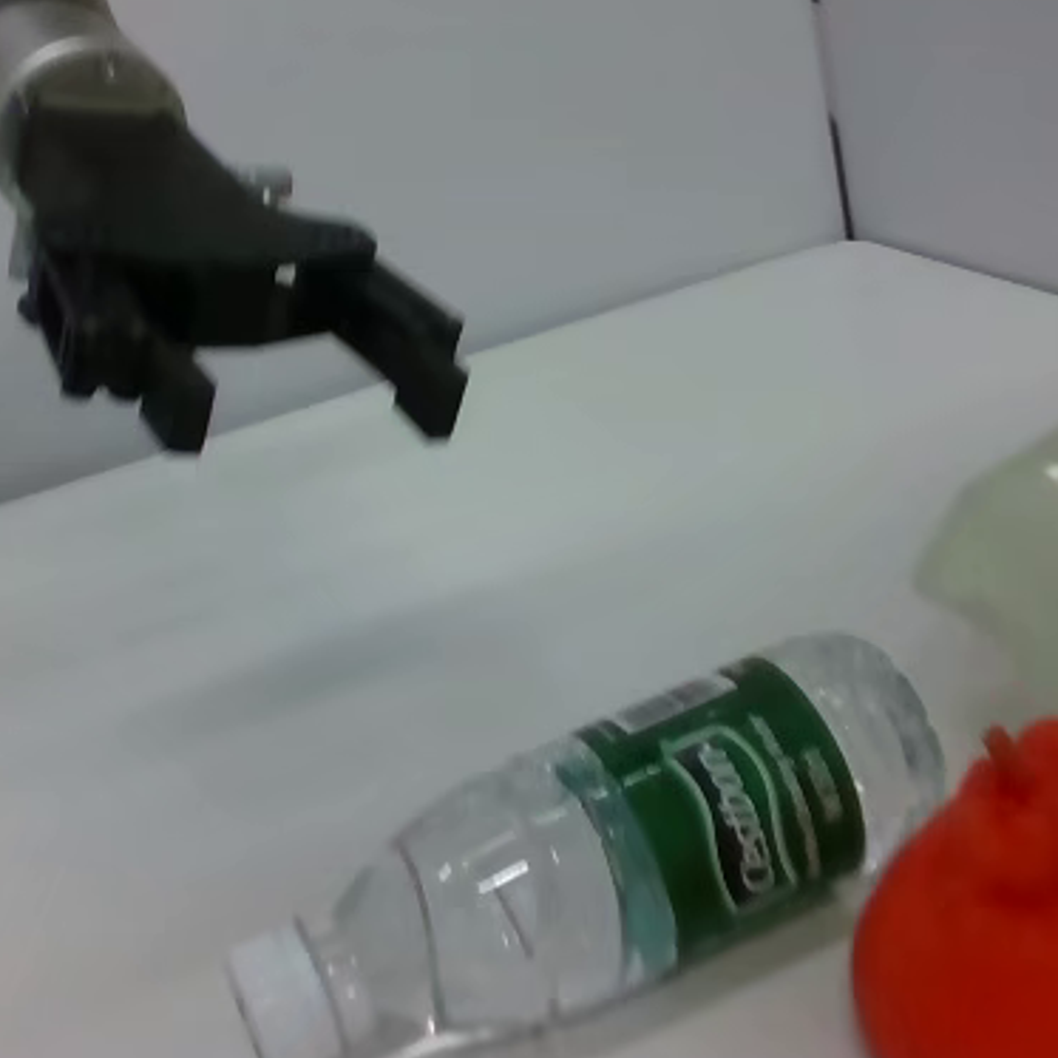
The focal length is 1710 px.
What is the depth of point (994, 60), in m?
0.801
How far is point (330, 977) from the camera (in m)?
0.385
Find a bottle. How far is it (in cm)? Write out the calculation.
Position in the image: (631, 835)
Endpoints: (247, 1028), (925, 715)
Size in pixels = sqrt((925 - 247)^2 + (1028 - 715)^2) = 747 px
True size: about 17.7 cm
Distance = focal length * true size / size in pixels = 1710 * 17.7 / 747 = 40.5 cm
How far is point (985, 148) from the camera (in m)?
0.828
